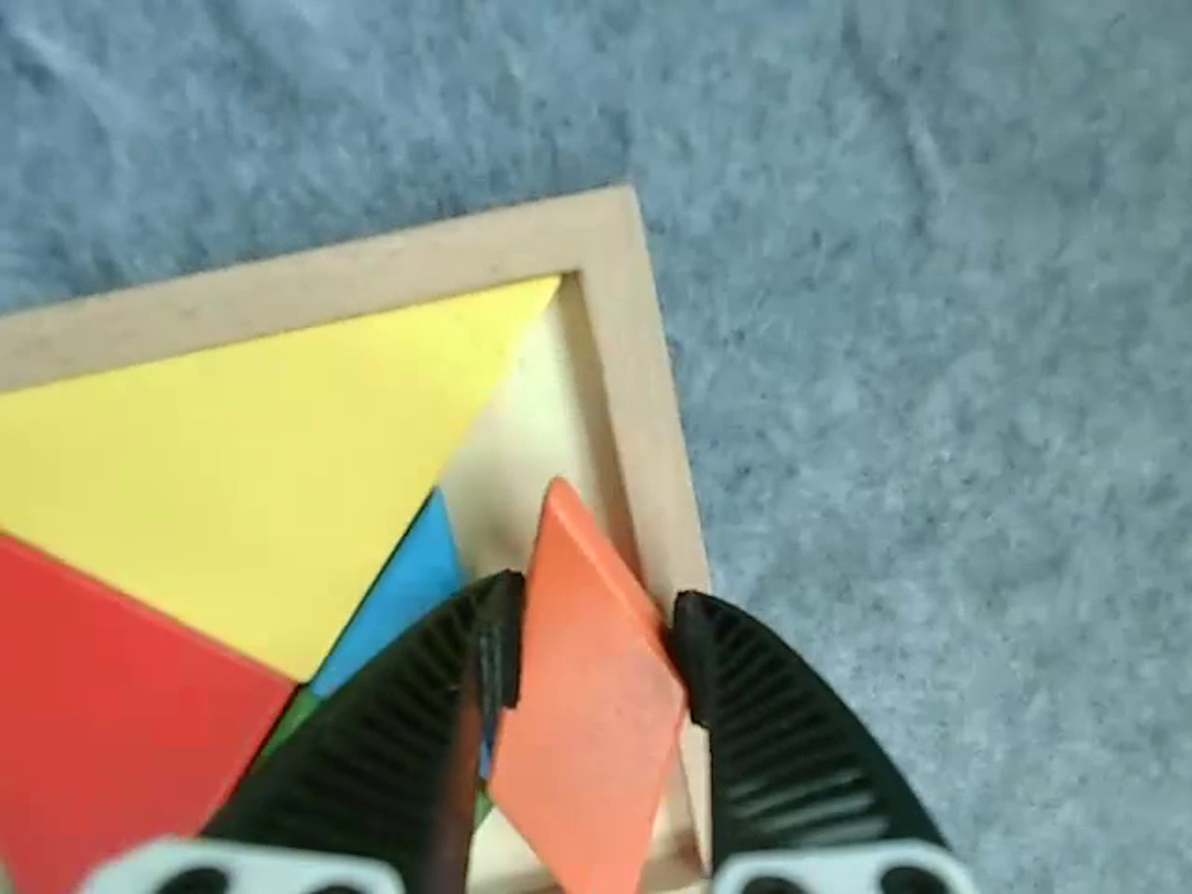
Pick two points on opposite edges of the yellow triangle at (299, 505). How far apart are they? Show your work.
Physical span ≈ 4.4 cm
Edge pixels: (264, 339), (330, 645)
Apparent span = sqrt((330 - 264)^2 + (645 - 339)^2) = 313 px
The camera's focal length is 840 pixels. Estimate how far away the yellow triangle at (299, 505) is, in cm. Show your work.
Depth = focal length * physical span / apparent span = 840 * 4.4 / 313 = 11.8 cm
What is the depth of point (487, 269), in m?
0.112
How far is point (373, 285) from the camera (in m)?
0.111
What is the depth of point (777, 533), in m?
0.136
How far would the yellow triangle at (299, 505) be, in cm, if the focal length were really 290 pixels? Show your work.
Depth = focal length * physical span / apparent span = 290 * 4.4 / 313 = 4.1 cm
